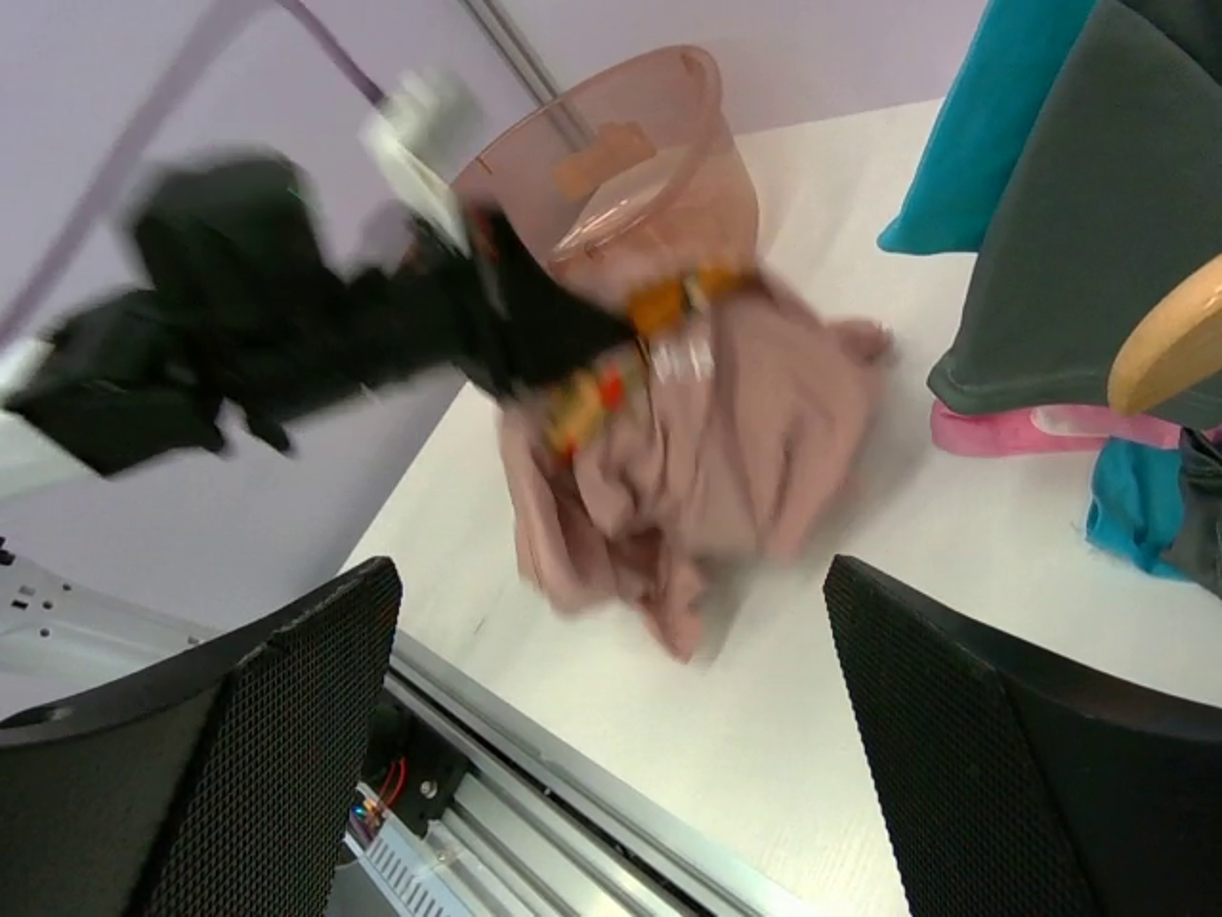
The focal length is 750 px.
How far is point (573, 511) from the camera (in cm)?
45.0
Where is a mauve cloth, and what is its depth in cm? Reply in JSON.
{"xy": [722, 463], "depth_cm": 45.0}
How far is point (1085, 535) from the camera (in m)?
0.423
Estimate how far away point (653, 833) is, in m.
0.492
